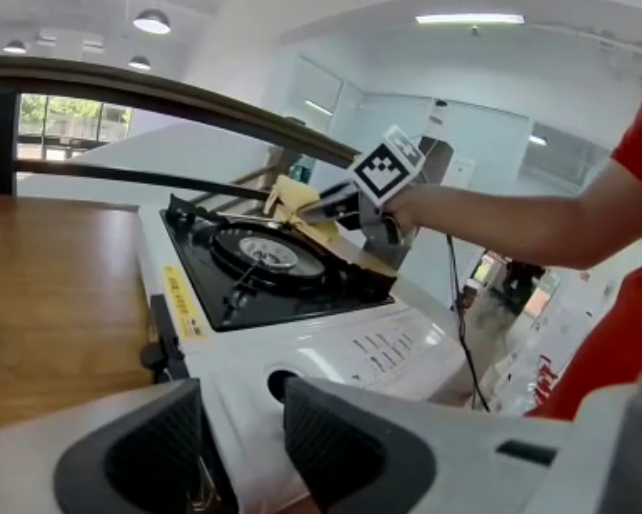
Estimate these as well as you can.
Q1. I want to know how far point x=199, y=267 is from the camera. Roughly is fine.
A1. 7 inches

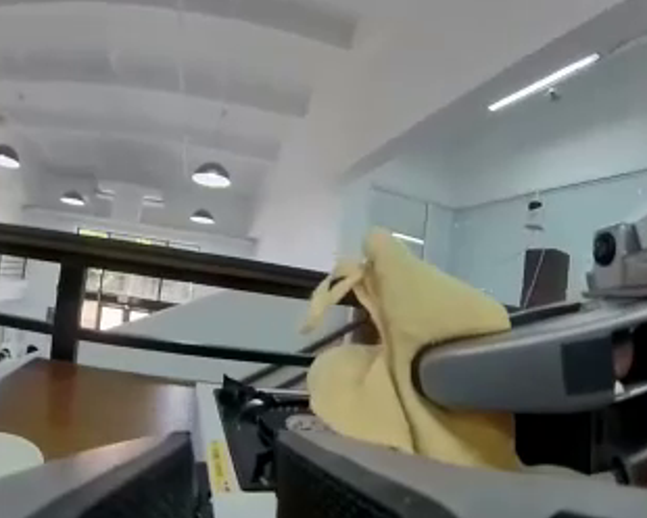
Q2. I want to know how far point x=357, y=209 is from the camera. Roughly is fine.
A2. 150 inches

